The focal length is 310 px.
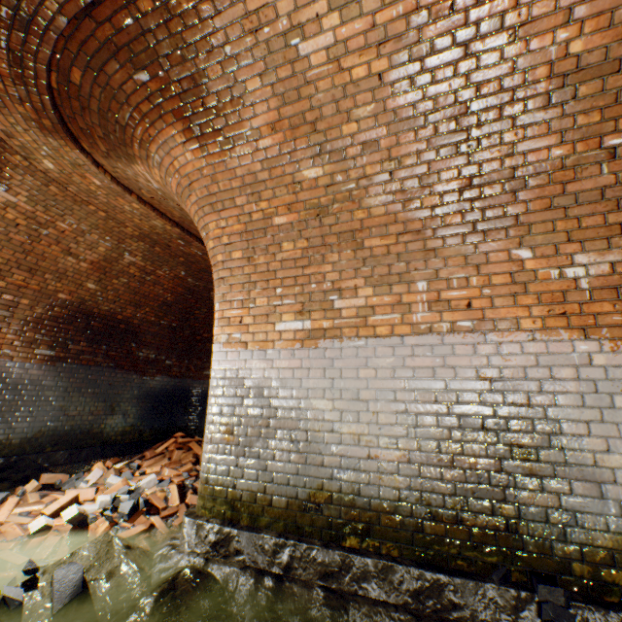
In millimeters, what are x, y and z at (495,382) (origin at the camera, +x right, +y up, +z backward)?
(1391, -540, -2350)

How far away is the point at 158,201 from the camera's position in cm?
500

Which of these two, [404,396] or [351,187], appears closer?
[404,396]

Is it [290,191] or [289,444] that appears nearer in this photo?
[289,444]

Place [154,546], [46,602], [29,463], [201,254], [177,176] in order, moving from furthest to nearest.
[201,254]
[29,463]
[177,176]
[154,546]
[46,602]

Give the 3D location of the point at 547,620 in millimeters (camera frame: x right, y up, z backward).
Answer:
(1404, -1836, -1845)

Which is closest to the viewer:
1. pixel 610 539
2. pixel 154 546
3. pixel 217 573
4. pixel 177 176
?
pixel 610 539

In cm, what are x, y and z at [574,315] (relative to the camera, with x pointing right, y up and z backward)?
(192, -3, -226)

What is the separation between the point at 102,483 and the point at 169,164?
4.05 meters

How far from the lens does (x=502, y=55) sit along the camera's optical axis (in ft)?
7.46

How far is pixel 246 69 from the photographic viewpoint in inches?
107

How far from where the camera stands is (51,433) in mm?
5945

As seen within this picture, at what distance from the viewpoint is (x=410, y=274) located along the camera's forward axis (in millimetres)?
2758

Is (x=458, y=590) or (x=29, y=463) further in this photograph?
(x=29, y=463)

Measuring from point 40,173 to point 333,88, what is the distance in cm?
450

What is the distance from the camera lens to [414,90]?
2.52 meters

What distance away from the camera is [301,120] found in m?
2.86

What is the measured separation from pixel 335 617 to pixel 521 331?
238cm

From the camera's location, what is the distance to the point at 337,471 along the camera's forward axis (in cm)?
260

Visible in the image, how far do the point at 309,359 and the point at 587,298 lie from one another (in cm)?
220

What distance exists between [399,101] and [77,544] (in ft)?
16.5

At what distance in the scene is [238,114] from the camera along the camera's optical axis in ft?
9.75

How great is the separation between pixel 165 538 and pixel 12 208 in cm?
524
